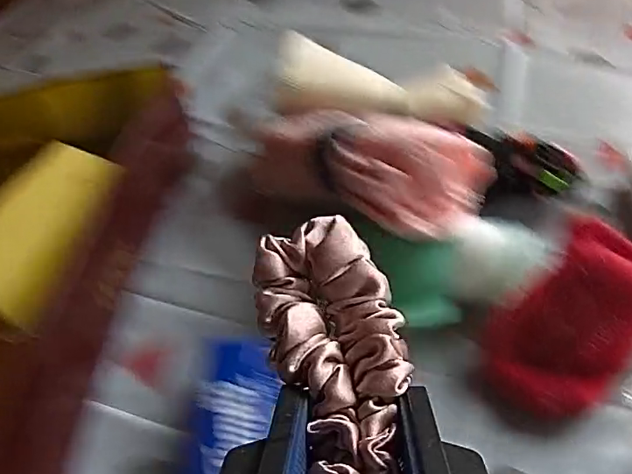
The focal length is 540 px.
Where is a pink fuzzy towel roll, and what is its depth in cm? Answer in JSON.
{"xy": [414, 176], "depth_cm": 19.9}
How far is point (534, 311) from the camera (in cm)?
20.2
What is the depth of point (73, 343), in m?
0.196
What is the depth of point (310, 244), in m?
0.130
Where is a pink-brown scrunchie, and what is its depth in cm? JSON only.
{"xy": [326, 314], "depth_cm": 12.6}
